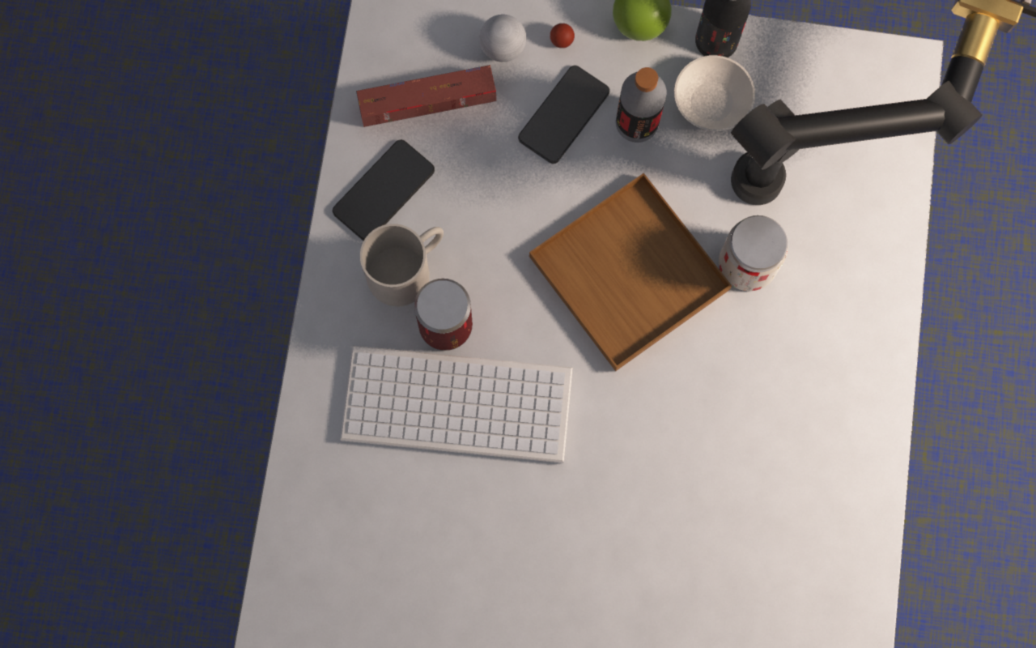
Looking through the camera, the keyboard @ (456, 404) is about 2.10 metres away.
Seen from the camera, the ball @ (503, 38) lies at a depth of 2.18 metres.
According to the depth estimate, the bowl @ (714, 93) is 2.23 metres from the camera.
